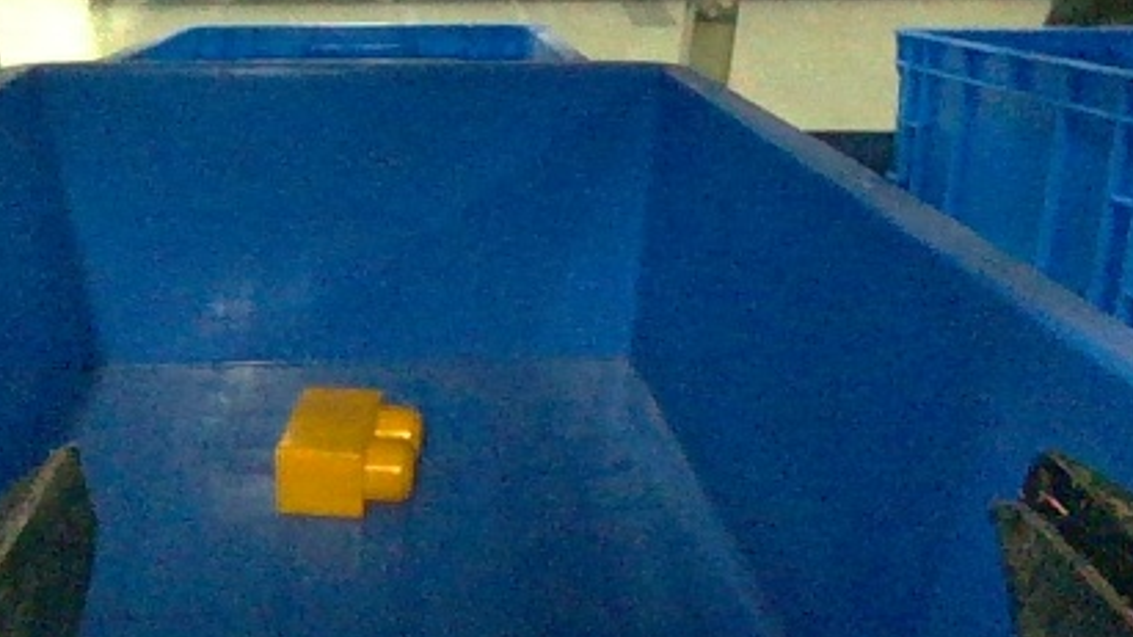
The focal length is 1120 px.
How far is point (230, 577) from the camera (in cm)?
45.1
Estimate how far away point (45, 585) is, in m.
0.092
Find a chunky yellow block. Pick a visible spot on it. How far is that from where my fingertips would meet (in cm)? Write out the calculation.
Where the fingertips would meet: pixel (536, 510), depth ≈ 10.0 cm
Chunky yellow block: pixel (351, 448), depth ≈ 48.2 cm
Forward = object depth - fingertip depth = 48.2 - 10.0 = 38.2 cm
Right of the fingertips ≈ -4.7 cm
Down from the fingertips ≈ 5.9 cm
Distance = √(forward² + right² + down²) = √(38.2² + (-4.7)² + 5.9²) = 38.9 cm
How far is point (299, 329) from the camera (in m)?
0.624
